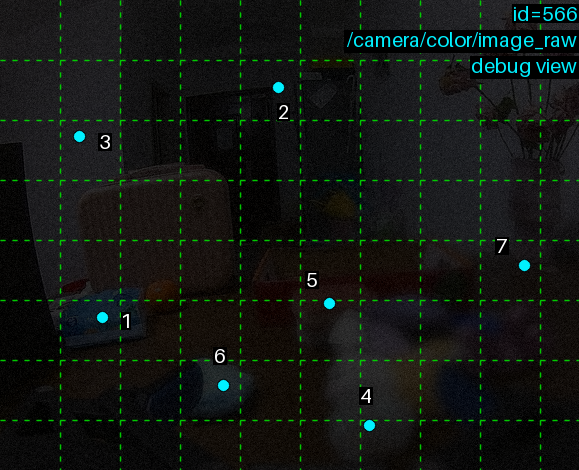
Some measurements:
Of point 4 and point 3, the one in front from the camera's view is point 4.
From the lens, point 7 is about 690 mm away.
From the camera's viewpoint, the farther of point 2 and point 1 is point 2.
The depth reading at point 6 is 315 mm.
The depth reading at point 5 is 431 mm.
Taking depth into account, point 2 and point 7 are 4532 mm apart.
